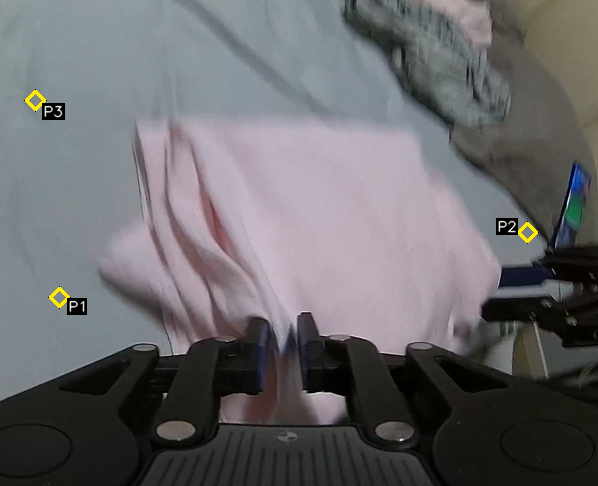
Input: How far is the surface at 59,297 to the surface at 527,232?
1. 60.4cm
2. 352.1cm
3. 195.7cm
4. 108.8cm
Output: 1
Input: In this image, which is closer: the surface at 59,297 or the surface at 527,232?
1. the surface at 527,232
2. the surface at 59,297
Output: 2
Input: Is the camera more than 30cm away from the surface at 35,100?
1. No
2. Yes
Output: 1
